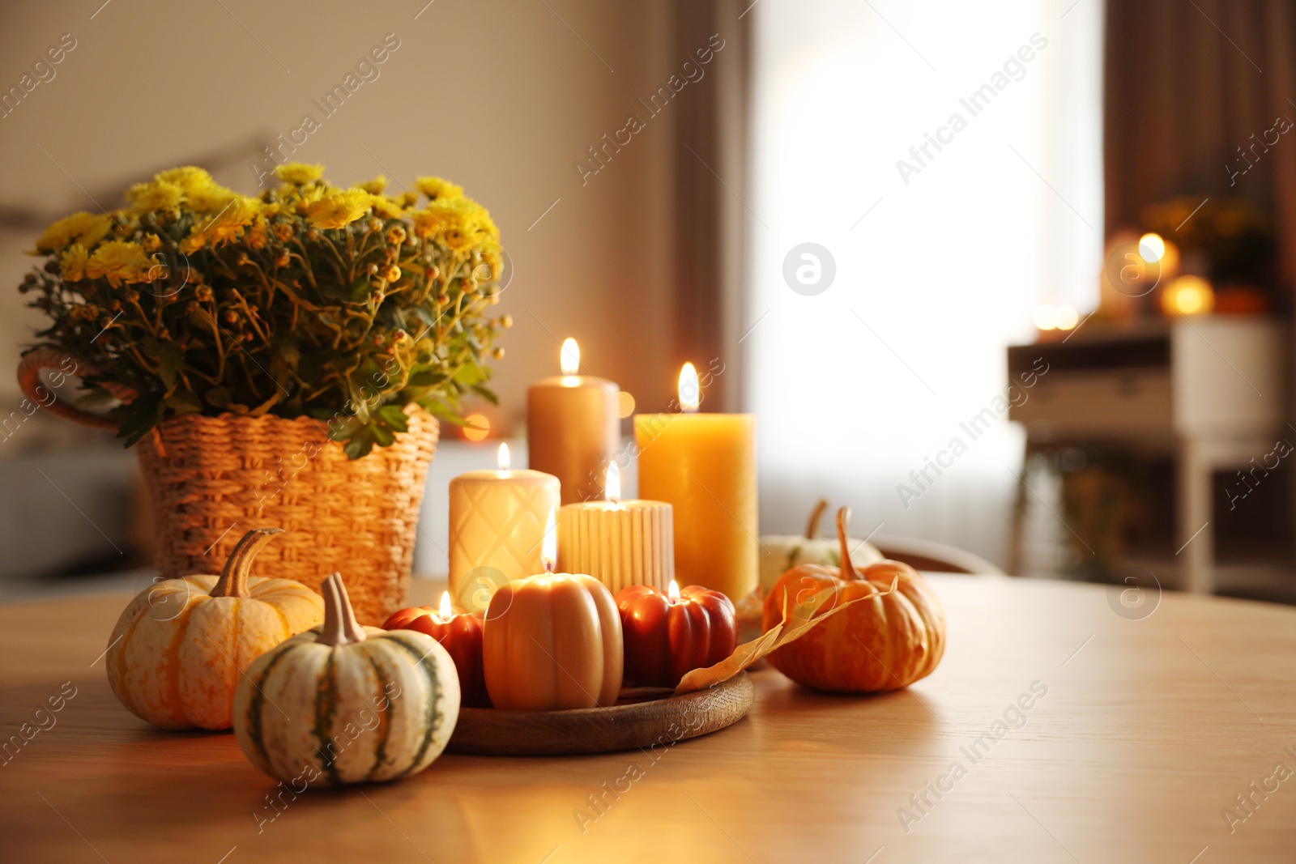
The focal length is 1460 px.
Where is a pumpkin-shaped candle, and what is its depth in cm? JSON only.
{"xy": [552, 641], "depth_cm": 65.8}
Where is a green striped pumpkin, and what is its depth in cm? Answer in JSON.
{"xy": [347, 702], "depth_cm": 59.0}
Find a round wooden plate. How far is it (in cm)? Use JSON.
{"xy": [600, 725], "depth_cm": 65.1}
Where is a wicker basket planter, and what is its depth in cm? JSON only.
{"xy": [283, 495], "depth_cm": 79.7}
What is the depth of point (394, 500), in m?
0.835
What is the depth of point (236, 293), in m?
0.750
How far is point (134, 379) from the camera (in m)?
0.785
